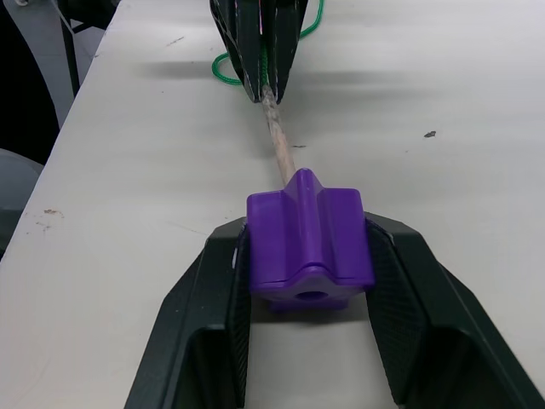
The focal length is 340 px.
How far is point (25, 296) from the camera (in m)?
0.092
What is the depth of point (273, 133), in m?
0.116
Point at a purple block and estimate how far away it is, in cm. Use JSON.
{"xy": [309, 250], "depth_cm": 7.3}
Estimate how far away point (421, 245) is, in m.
0.072
